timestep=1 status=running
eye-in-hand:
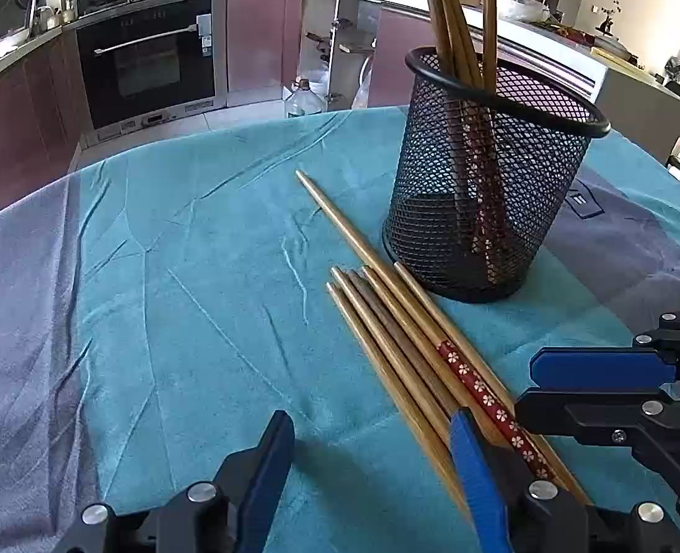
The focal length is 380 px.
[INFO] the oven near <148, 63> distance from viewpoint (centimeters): 172
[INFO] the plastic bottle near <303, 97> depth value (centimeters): 160
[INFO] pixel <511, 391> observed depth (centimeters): 14
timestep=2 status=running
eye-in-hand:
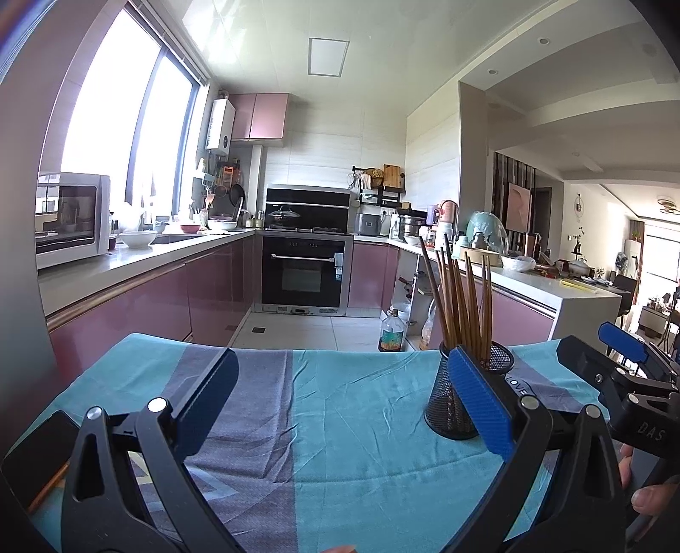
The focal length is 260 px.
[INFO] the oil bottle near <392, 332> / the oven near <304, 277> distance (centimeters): 103
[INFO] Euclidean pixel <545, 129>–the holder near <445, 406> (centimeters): 307
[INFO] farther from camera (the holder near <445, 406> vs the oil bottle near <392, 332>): oil bottle
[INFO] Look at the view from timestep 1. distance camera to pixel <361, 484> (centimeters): 11
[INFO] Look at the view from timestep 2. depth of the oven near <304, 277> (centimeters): 247
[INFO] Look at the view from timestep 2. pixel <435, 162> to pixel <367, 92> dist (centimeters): 105
